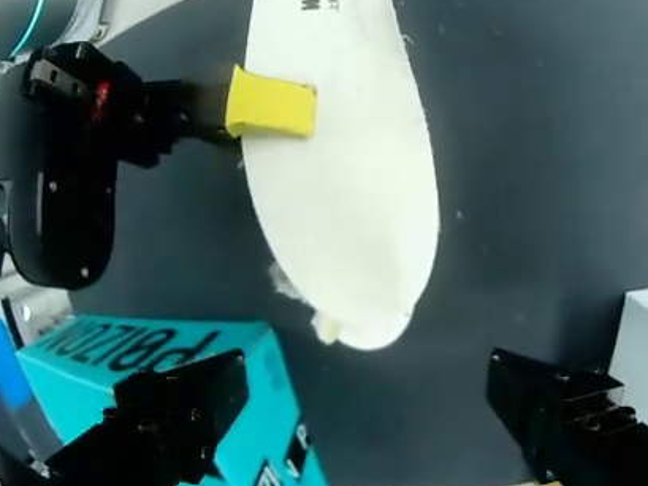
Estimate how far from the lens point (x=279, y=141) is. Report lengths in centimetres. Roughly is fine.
14 centimetres
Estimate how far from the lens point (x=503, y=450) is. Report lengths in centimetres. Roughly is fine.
32 centimetres
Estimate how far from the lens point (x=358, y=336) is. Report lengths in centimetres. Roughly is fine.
27 centimetres
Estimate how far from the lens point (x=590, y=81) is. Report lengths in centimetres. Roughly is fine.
21 centimetres
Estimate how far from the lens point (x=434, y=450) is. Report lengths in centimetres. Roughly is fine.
34 centimetres
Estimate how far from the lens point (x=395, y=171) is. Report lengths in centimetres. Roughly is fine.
14 centimetres
